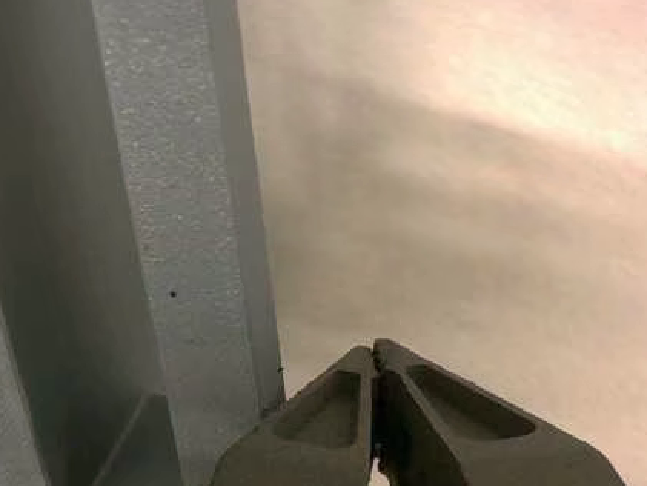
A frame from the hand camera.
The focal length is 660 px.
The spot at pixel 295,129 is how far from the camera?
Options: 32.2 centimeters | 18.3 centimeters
18.3 centimeters
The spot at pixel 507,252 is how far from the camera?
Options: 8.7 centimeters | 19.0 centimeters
19.0 centimeters
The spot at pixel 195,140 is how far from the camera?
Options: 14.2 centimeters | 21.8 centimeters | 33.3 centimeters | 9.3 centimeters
9.3 centimeters
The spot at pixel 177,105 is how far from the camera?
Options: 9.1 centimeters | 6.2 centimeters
9.1 centimeters
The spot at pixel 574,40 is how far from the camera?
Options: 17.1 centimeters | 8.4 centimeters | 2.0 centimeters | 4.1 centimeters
17.1 centimeters
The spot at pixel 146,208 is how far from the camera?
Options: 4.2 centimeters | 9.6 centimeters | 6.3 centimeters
9.6 centimeters
